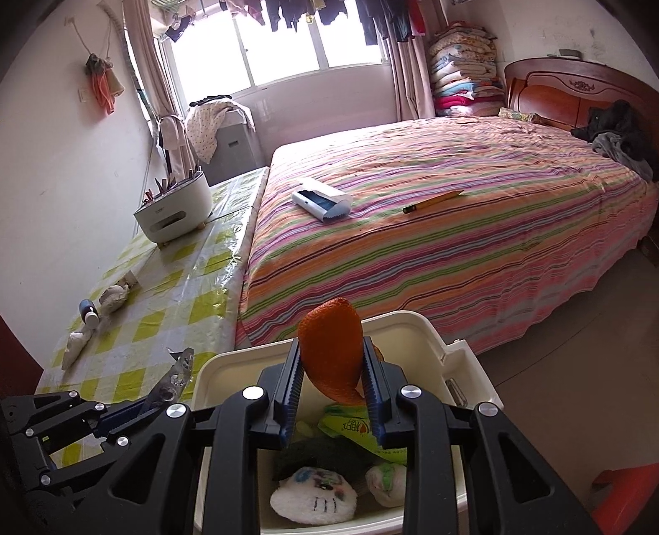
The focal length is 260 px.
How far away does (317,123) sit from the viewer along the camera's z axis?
2433 mm

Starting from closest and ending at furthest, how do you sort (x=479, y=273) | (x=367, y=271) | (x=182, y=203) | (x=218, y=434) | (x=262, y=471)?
(x=218, y=434) → (x=262, y=471) → (x=367, y=271) → (x=479, y=273) → (x=182, y=203)

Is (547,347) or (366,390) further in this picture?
(547,347)

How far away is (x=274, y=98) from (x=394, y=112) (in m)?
1.32

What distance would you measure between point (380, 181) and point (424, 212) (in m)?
0.16

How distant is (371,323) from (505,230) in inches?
12.86

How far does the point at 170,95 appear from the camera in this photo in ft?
4.16

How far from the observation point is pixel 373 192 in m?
0.45

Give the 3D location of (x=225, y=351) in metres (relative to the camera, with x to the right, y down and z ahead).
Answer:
(-0.116, 0.092, 0.257)

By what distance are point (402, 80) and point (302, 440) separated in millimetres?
2997

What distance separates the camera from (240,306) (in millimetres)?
343

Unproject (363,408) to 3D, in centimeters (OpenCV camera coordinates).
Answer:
(3.7, 15.5, 25.0)

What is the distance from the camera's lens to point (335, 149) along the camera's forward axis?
0.91 m

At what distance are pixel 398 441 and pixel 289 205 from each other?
0.49 metres

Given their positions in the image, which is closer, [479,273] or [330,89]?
[479,273]

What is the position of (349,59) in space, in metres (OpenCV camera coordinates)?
(0.212, -2.288, 2.134)

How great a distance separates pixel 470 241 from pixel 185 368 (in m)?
0.41

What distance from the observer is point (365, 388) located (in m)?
0.09

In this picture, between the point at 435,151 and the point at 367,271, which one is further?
the point at 435,151

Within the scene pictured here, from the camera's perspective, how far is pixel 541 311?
0.48m

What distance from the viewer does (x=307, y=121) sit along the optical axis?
7.898 feet

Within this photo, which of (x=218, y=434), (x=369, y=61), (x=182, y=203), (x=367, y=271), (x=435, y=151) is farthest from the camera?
(x=369, y=61)

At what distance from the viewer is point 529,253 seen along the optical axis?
1.281 ft
